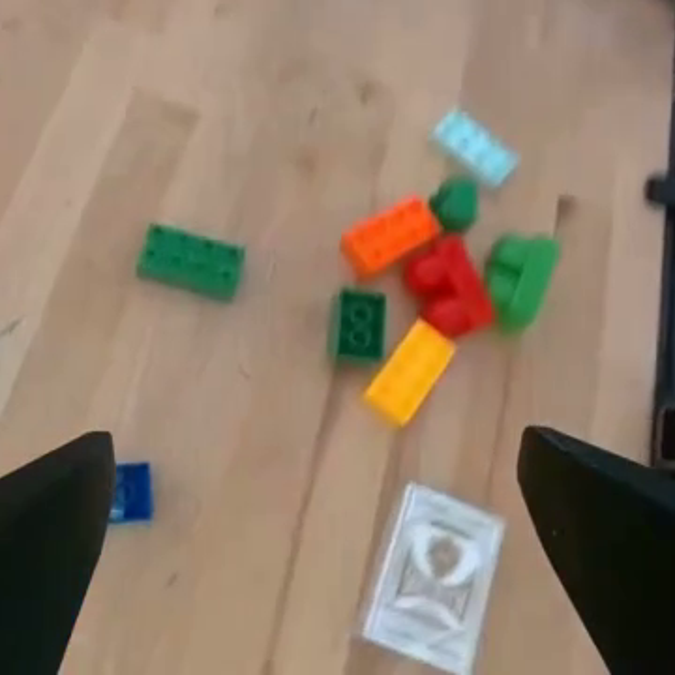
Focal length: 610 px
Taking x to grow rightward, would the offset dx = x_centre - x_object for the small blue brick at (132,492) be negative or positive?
positive

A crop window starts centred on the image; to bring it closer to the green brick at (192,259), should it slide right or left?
left

